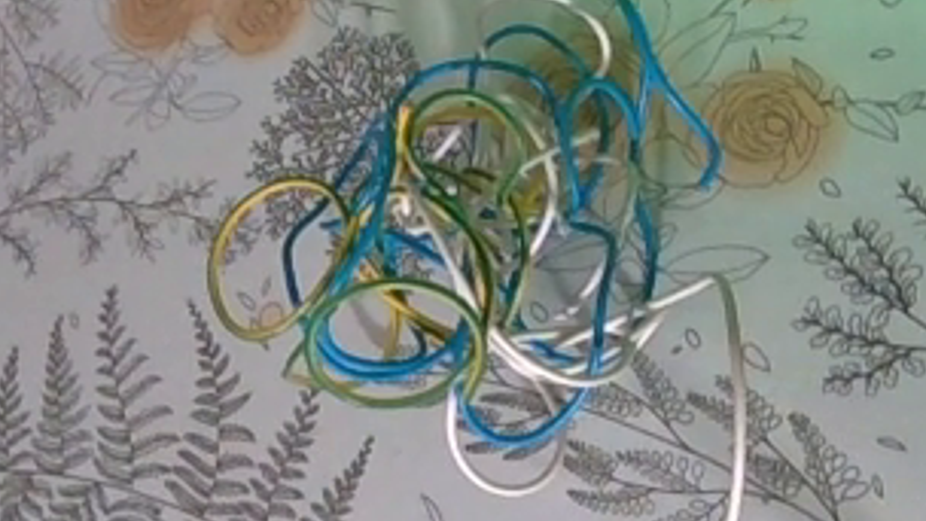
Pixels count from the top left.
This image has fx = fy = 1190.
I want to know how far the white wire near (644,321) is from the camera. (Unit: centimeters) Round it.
Depth: 25 centimetres.
